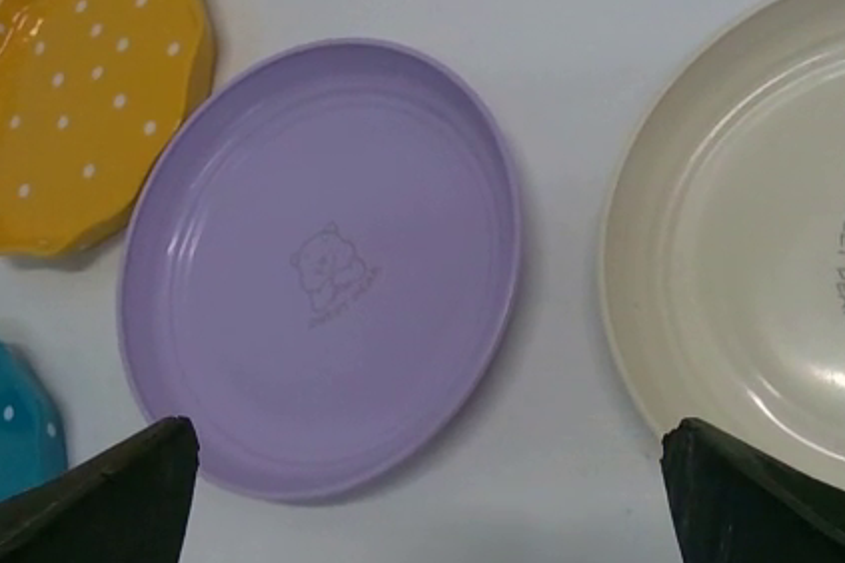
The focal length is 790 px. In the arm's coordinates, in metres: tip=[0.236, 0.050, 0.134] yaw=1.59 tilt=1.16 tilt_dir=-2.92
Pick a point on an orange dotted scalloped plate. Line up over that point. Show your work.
Orange dotted scalloped plate: at (88, 60)
Going straight down, the gripper lands at: (613, 476)
Error right in the picture ≈ -0.274 m
Error up in the picture ≈ 0.237 m
Picture right, in the arm's axes = (cos(yaw), sin(yaw)) = (cos(1.59), sin(1.59)) = (-0.019, 1.000)
Picture up, in the arm's axes = (-sin(yaw), cos(yaw)) = (-1.000, -0.019)
Move = error right × picture right + error up × picture up = -0.274 × (-0.019, 1.000) + 0.237 × (-1.000, -0.019) = (-0.232, -0.279) m
Goal = tip + move = (0.236, 0.050) + (-0.232, -0.279) = (0.004, -0.229) m
Distance to move = √((-0.232)² + (-0.279)²) = 0.363 m
Already lined up (within 0.02 m)? 0.363 ≥ 0.02, so no
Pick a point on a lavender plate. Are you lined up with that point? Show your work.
Lavender plate: at (318, 280)
Going straight down, the gripper lands at: (613, 476)
Error right in the picture ≈ -0.121 m
Error up in the picture ≈ 0.088 m
Picture right, in the arm's axes = (cos(yaw), sin(yaw)) = (cos(1.59), sin(1.59)) = (-0.019, 1.000)
Picture up, in the arm's axes = (-sin(yaw), cos(yaw)) = (-1.000, -0.019)
Move = error right × picture right + error up × picture up = -0.121 × (-0.019, 1.000) + 0.088 × (-1.000, -0.019) = (-0.086, -0.123) m
Goal = tip + move = (0.236, 0.050) + (-0.086, -0.123) = (0.150, -0.073) m
Distance to move = √((-0.086)² + (-0.123)²) = 0.150 m
Lined up (within 0.02 m)? 0.150 ≥ 0.02, so no
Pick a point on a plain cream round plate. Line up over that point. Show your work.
Plain cream round plate: at (834, 242)
Going straight down, the gripper lands at: (613, 476)
Error right in the picture ≈ 0.081 m
Error up in the picture ≈ 0.073 m
Picture right, in the arm's axes = (cos(yaw), sin(yaw)) = (cos(1.59), sin(1.59)) = (-0.019, 1.000)
Picture up, in the arm's axes = (-sin(yaw), cos(yaw)) = (-1.000, -0.019)
Move = error right × picture right + error up × picture up = 0.081 × (-0.019, 1.000) + 0.073 × (-1.000, -0.019) = (-0.075, 0.080) m
Goal = tip + move = (0.236, 0.050) + (-0.075, 0.080) = (0.161, 0.130) m
Distance to move = √((-0.075)² + 0.080²) = 0.110 m
Already lined up (within 0.02 m)? 0.110 ≥ 0.02, so no
